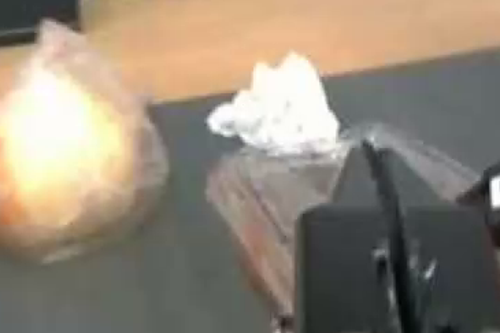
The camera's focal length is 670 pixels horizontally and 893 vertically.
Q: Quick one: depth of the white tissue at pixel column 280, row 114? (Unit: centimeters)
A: 39.1 centimeters
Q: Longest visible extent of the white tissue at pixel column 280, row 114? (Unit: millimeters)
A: 73 millimeters
